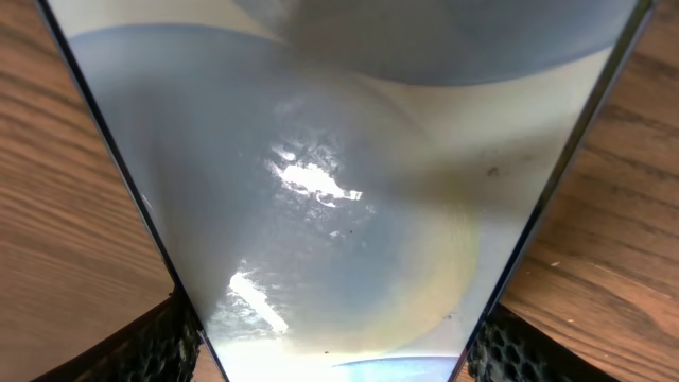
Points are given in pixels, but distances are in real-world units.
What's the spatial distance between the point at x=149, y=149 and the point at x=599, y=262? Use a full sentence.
The point at x=149, y=149 and the point at x=599, y=262 sit about 4 inches from each other.
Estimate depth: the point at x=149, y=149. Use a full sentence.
Measured from the camera, the point at x=149, y=149 is 3 inches away.
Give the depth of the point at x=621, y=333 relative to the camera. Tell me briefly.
The depth of the point at x=621, y=333 is 4 inches.
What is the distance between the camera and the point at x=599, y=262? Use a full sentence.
The range from the camera to the point at x=599, y=262 is 3 inches.
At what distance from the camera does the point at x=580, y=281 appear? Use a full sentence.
In camera coordinates, the point at x=580, y=281 has a depth of 3 inches.
